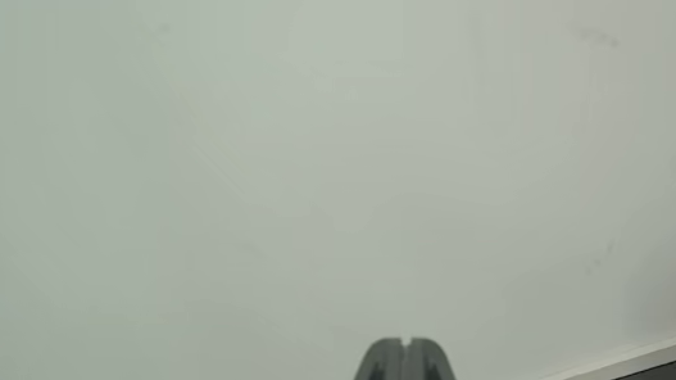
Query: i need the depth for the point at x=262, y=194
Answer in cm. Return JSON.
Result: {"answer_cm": 66.8}
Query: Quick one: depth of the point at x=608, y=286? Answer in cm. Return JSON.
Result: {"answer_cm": 64.5}
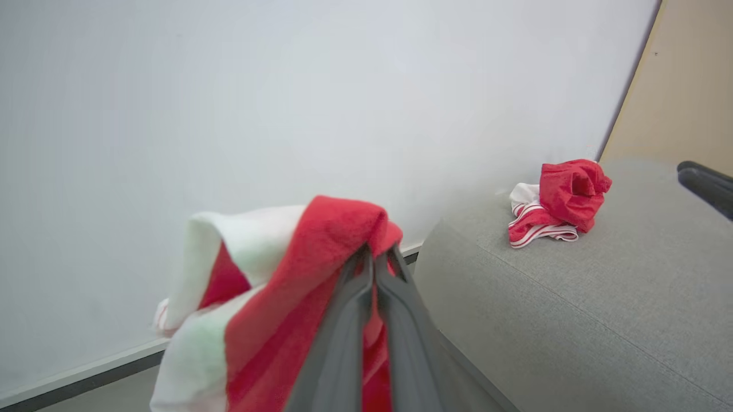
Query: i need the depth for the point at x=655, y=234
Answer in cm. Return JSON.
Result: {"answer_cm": 45.4}
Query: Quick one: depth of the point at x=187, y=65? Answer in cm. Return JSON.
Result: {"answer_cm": 40.3}
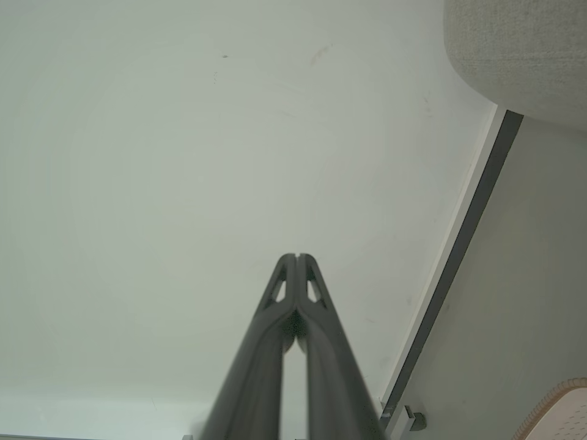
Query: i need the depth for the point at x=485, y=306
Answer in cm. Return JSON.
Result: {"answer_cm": 61.7}
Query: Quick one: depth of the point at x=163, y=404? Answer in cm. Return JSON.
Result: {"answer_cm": 90.0}
